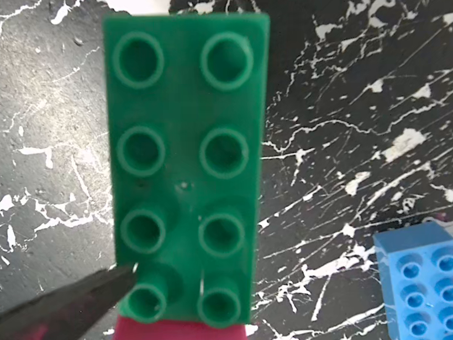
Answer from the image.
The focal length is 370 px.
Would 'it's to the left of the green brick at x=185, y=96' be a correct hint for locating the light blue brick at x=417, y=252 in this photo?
no
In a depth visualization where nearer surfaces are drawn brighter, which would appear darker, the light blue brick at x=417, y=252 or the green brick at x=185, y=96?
the light blue brick
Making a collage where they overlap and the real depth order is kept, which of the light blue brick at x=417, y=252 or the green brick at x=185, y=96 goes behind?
the light blue brick
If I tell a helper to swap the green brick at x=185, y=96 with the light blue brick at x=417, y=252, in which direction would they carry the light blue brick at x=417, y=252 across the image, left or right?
left
